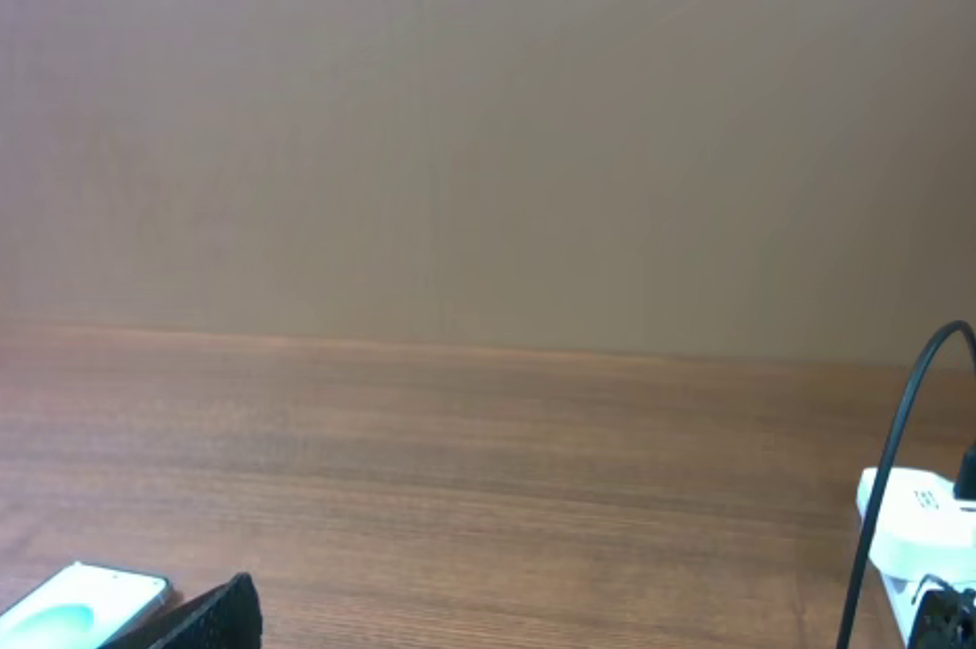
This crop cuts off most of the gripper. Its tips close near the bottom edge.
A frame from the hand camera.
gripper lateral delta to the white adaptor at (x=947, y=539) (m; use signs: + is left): -0.170
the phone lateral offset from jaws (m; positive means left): +0.252
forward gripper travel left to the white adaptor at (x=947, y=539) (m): 0.186
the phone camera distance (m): 0.338
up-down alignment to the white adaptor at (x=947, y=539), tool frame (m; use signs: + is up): -0.133
